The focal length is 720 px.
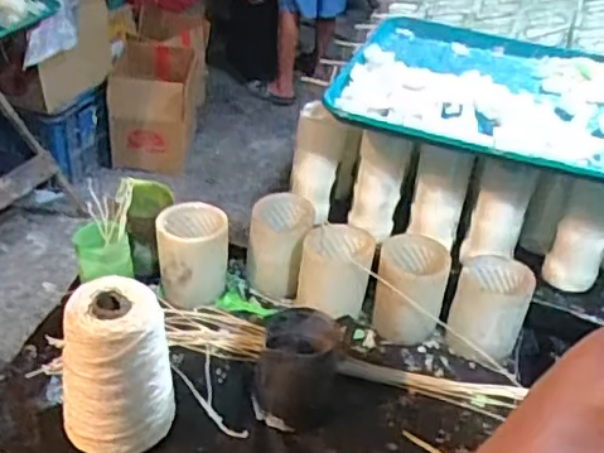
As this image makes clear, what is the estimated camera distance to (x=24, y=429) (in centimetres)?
79.4

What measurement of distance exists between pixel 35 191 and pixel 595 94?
2.05 m

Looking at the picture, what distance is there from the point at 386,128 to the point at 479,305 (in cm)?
24.2

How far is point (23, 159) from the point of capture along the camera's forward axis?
2.43 m

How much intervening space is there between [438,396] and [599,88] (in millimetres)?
436

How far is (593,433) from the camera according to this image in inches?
11.67

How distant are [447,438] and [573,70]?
20.07 inches

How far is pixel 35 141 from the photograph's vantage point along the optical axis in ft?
7.95

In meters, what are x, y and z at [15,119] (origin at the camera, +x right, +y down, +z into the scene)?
(-0.944, -0.354, 2.341)

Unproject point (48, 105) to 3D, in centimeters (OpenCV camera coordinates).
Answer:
(-87.1, -41.6, 244.3)

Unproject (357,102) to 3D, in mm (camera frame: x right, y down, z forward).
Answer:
(66, -148, 866)

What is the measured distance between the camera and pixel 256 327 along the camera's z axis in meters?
0.94

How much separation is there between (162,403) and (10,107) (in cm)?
184.9

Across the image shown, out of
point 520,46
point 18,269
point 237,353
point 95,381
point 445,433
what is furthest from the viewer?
point 18,269

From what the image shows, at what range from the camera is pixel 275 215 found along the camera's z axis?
962mm

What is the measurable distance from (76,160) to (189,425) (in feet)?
6.48

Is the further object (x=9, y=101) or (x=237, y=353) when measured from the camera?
(x=9, y=101)

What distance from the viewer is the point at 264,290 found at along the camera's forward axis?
1004 mm

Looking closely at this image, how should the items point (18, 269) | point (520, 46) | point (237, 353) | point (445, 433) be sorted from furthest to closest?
point (18, 269) → point (520, 46) → point (237, 353) → point (445, 433)

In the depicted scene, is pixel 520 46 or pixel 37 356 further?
pixel 520 46

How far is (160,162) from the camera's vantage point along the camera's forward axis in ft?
8.73

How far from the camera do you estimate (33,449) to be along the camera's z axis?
0.77 m

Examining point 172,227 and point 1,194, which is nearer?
point 172,227
